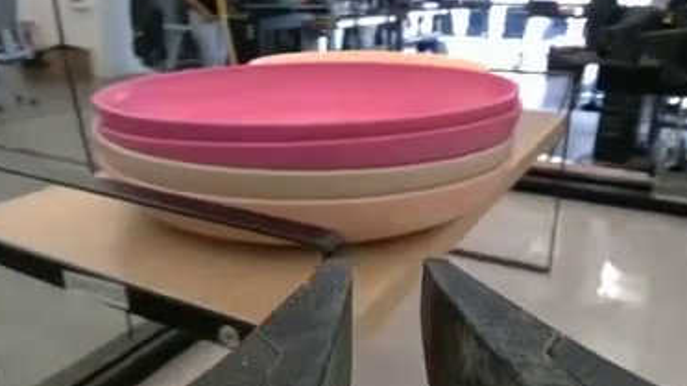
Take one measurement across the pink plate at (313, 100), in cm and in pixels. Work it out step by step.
Actual size: about 18.6 cm
Opposite edges: (93, 102), (518, 102)
Size in pixels = 518 - 93 = 425 px
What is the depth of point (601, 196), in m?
0.717
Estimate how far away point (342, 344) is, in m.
0.080
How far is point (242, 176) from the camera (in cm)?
22.1
